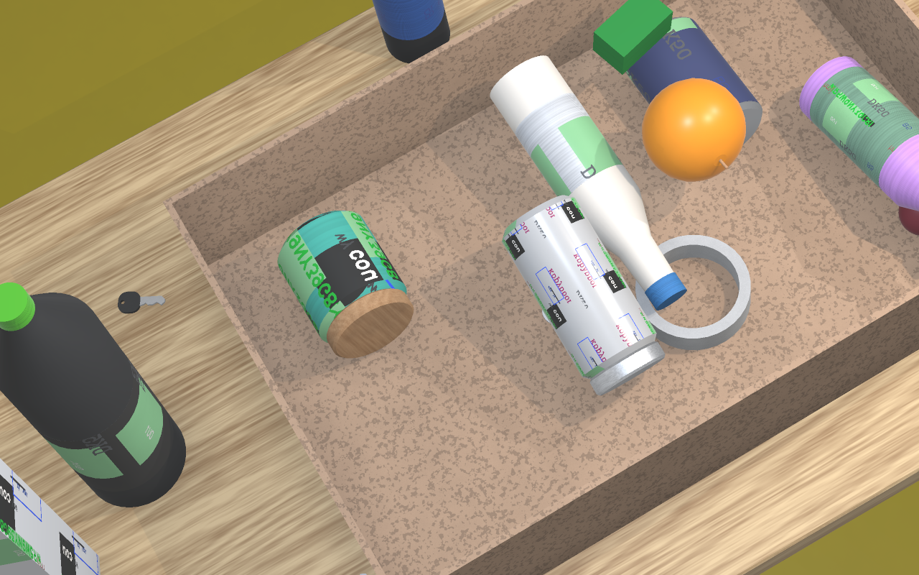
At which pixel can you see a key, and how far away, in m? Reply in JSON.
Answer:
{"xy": [136, 302], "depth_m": 1.647}

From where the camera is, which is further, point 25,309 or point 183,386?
point 183,386

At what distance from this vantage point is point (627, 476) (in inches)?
55.71

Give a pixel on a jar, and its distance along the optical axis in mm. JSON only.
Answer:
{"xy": [582, 293], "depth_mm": 1495}

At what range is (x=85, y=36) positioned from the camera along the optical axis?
260.8 centimetres

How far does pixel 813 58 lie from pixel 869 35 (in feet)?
0.184

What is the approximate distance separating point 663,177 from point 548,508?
367mm

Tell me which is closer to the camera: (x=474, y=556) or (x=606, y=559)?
(x=474, y=556)

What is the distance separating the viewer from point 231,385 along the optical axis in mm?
1604

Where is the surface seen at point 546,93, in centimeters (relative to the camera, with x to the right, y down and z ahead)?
(7.2, -16.0, 156.6)

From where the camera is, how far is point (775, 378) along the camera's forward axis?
1414 mm

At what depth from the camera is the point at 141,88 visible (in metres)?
2.559

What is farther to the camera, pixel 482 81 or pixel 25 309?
pixel 482 81

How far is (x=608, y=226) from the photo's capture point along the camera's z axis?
154.3 centimetres

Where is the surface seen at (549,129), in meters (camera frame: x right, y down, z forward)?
(0.074, -0.130, 1.558)

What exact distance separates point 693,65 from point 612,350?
267 mm

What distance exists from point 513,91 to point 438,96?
8.5 cm

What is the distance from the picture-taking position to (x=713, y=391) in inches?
60.66

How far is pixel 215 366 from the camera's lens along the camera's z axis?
63.53 inches
